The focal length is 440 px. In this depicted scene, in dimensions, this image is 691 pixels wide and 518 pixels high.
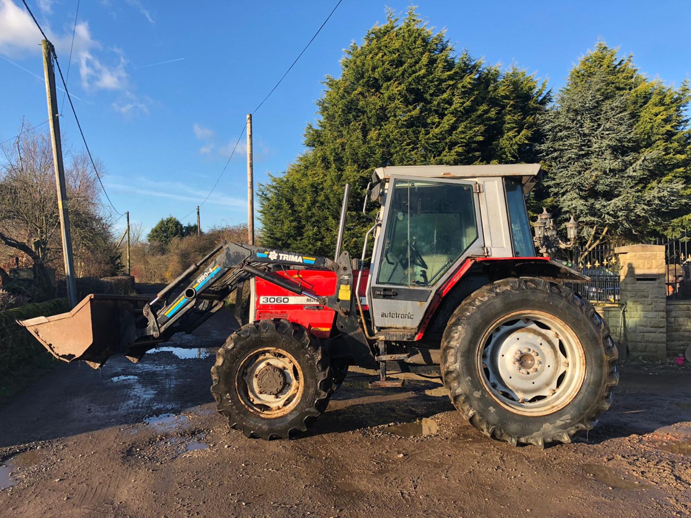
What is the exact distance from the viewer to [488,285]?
4125 millimetres

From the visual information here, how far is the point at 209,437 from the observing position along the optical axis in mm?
4316

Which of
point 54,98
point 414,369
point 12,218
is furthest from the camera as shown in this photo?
point 12,218

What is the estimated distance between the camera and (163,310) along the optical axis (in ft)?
16.1

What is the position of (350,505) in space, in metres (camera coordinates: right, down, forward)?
(0.03, 1.71, 3.08)

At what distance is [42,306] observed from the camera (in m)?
8.91

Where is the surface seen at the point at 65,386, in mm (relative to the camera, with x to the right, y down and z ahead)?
(-3997, 1827, 6328)

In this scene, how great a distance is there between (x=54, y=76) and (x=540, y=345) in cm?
1197

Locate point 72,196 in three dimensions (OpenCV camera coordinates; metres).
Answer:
(-10.12, -2.31, 16.45)

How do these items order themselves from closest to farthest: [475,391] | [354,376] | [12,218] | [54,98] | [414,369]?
[475,391]
[414,369]
[354,376]
[54,98]
[12,218]

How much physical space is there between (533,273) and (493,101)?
35.4 feet

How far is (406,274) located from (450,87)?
10.2 metres

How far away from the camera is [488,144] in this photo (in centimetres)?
1367

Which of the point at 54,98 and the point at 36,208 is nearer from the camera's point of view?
the point at 54,98

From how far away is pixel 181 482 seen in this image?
3416 millimetres

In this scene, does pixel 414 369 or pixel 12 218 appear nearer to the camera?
pixel 414 369

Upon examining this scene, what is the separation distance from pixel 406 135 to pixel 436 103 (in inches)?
48.4

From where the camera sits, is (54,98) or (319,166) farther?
(319,166)

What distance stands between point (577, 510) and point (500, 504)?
0.49 m

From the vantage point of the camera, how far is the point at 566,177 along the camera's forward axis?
13.9 metres

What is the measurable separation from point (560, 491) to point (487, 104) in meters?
12.5

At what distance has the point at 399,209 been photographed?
448 cm

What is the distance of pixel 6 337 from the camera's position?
6.72m
